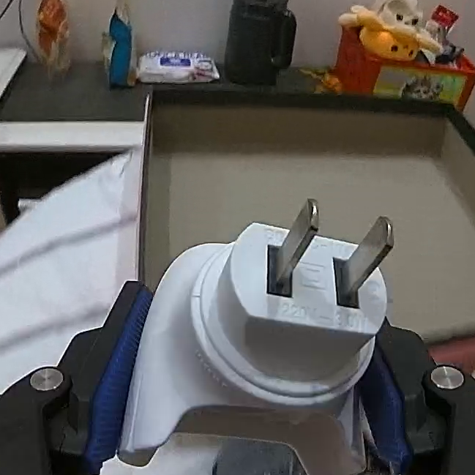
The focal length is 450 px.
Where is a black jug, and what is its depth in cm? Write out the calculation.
Position in the image: (262, 25)
Endpoints: (228, 32), (293, 41)
Span in pixels = sqrt((293 - 228)^2 + (41 - 32)^2) = 66 px
Actual span: about 15.5 cm
Distance from the camera = focal length * actual span / span in pixels = 450 * 15.5 / 66 = 105.7 cm
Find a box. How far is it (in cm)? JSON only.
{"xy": [364, 72], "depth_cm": 100.2}
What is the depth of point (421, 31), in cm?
95.4
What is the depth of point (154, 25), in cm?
109.3
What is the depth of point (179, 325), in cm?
8.5
